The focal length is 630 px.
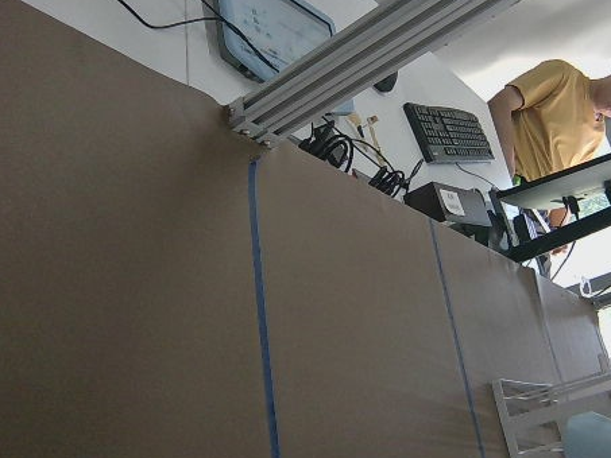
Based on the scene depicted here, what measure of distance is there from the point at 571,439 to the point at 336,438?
0.407m

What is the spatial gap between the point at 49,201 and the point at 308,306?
0.286m

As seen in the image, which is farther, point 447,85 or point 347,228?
point 447,85

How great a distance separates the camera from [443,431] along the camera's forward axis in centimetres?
77.5

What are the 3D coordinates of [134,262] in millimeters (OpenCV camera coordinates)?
(-137, 26, 518)

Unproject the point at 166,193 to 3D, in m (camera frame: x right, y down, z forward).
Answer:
(-0.124, -0.032, 0.573)

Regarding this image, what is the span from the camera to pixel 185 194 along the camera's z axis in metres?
0.590

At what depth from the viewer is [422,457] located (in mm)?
721

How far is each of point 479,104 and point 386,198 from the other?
3.546 ft

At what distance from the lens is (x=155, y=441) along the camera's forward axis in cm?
47.2

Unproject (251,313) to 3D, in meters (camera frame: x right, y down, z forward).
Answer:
(-0.050, 0.078, 0.596)

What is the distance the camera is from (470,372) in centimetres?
89.3

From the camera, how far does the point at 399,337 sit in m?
0.782

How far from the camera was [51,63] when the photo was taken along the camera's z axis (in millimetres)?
529

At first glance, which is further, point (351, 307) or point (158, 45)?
point (158, 45)

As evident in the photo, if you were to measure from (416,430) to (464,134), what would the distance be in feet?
3.236

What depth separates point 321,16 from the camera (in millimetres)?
1132

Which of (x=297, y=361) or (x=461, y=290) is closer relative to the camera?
(x=297, y=361)

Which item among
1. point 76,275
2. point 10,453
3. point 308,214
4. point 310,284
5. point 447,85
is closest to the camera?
point 10,453

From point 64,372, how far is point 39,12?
0.993ft

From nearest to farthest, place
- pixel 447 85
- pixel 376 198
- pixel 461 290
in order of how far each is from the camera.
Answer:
pixel 376 198, pixel 461 290, pixel 447 85

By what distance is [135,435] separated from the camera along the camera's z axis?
461 mm

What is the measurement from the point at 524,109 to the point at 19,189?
2.168 meters
